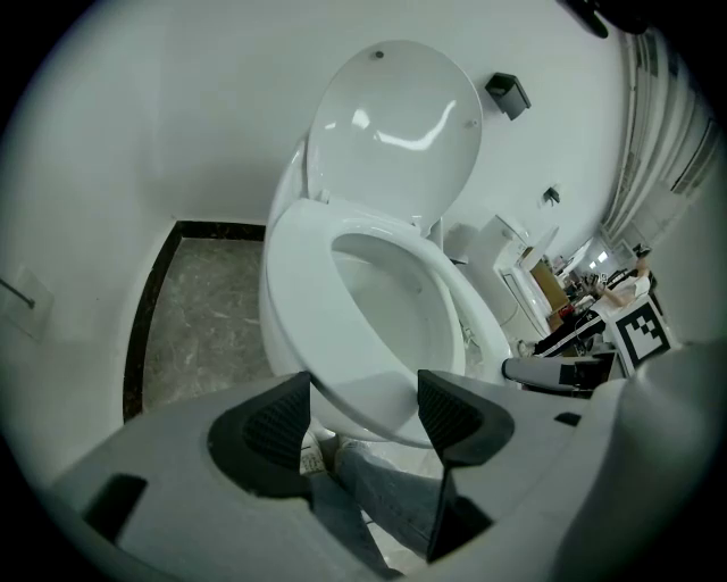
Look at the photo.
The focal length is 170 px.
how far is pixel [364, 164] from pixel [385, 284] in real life 11.5 in.
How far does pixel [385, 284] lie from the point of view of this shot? 18.1 in.
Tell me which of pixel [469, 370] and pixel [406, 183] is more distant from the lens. Pixel [469, 370].
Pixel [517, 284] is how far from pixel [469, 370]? 21.5 in.
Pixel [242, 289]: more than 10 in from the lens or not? Yes.
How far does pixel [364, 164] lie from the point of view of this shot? 12.0 in.
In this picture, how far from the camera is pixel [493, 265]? 32.5 in.
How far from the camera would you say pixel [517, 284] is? 28.4 in.
